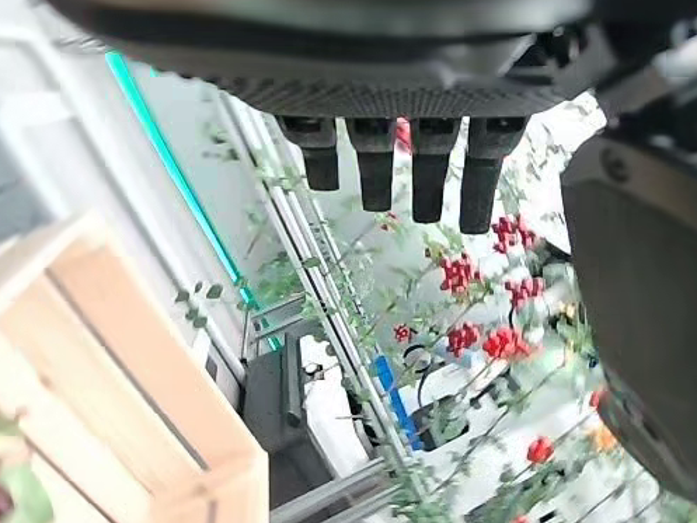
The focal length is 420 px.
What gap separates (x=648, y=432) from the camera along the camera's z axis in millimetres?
104

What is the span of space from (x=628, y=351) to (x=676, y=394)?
0.040ft

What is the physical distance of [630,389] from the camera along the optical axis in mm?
98

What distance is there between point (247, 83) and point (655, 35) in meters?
0.05

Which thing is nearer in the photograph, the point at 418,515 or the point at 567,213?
the point at 567,213

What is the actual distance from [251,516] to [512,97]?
480mm

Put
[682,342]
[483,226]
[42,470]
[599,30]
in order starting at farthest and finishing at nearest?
[42,470]
[483,226]
[682,342]
[599,30]

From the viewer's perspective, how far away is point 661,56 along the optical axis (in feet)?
0.15

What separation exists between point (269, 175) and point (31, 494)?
51.3 cm

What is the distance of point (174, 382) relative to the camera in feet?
1.52

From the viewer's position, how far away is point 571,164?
0.225 ft

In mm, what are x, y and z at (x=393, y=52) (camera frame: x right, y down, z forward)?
(6, -26, 51)

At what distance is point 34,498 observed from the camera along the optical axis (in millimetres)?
351

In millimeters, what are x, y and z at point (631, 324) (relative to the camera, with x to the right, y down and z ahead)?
(60, 13, 84)

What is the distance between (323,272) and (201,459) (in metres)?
0.41

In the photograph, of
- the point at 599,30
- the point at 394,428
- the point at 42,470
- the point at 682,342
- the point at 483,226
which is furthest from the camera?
the point at 394,428

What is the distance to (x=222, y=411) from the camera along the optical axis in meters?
0.49

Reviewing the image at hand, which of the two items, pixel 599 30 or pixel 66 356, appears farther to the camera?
pixel 66 356

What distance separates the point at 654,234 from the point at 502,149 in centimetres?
5.8

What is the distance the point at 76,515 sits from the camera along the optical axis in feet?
1.30

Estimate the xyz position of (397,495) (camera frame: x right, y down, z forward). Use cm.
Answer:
(13.2, 60.6, 112.0)

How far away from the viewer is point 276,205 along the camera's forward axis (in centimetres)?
75.9

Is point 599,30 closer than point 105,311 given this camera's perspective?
Yes
